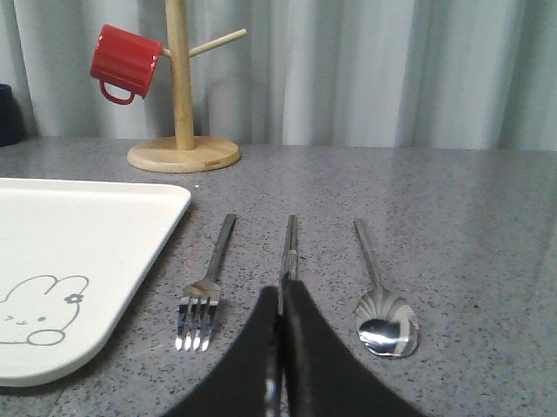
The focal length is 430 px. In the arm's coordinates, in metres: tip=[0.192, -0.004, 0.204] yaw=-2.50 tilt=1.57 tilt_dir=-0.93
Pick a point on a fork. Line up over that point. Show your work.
Fork: pixel (202, 294)
Going straight down, the gripper lands: below the image
Gap right in the image ≈ -0.049 m
Gap up in the image ≈ 0.132 m
Image right, in the arm's axes = (cos(yaw), sin(yaw)) = (cos(-2.50), sin(-2.50)) = (-0.801, -0.598)
Image up, in the arm's axes = (-sin(yaw), cos(yaw)) = (0.598, -0.801)
Move = gap right · image right + gap up · image up = -0.049 · (-0.801, -0.598) + 0.132 · (0.598, -0.801) = (0.118, -0.076) m
New position = tip + move = (0.192, -0.004) + (0.118, -0.076) = (0.310, -0.080) m
Length of the move = √(0.118² + (-0.076)²) = 0.140 m
Lined up before moving (within 0.02 m)? 0.140 ≥ 0.02, so no
